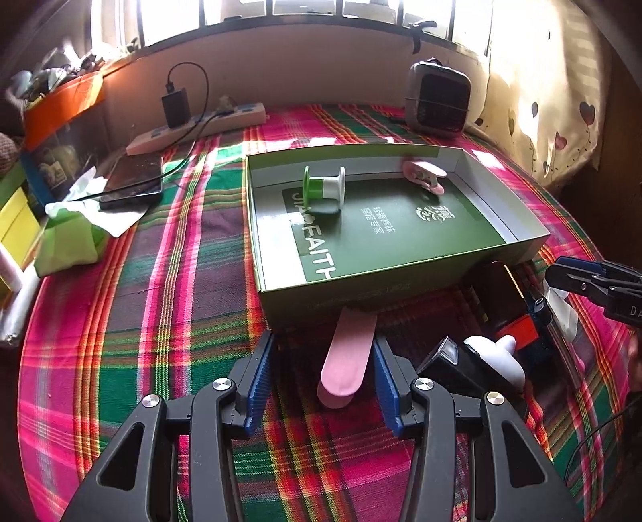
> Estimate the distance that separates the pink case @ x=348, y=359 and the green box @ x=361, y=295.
about 3.6 cm
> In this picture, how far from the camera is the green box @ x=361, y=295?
about 12.6 cm
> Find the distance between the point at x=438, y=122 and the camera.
about 33.3 cm
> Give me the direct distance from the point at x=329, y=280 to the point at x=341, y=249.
about 6.4 cm
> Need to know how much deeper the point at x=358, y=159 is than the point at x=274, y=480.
about 13.6 cm
